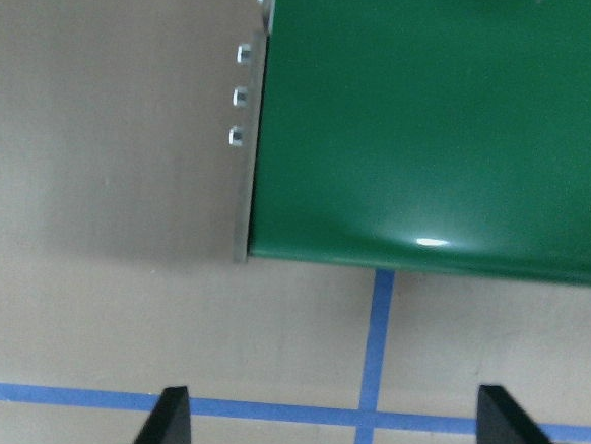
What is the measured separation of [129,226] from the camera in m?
0.236

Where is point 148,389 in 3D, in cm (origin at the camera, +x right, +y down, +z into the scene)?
(-7.8, 8.9, 25.1)

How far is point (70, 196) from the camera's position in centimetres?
23.3

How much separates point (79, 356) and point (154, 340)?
0.040 metres

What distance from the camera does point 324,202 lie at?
6.49 inches

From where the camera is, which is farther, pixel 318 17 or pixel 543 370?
pixel 543 370

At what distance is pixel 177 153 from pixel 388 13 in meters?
0.123

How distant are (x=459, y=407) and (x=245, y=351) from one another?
0.123 m

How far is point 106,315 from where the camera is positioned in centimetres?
24.3

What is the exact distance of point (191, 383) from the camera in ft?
0.823

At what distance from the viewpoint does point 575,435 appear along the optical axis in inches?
10.41

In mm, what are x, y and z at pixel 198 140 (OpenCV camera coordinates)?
(-47, -40, 230)

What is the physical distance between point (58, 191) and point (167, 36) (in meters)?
0.092

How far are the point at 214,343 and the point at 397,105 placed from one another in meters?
0.157

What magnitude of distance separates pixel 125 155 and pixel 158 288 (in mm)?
68

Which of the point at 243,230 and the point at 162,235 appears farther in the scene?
the point at 162,235

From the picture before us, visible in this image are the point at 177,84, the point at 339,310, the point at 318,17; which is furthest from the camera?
the point at 339,310

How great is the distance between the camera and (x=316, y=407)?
25.6 centimetres

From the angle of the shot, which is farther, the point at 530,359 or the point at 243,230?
the point at 530,359

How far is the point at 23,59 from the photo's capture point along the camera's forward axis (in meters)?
0.221

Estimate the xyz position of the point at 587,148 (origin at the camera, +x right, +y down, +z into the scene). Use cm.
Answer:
(10.3, -2.6, 16.4)

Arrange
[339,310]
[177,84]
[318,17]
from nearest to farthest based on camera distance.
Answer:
[318,17] → [177,84] → [339,310]

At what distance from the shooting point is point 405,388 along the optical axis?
25.6 centimetres
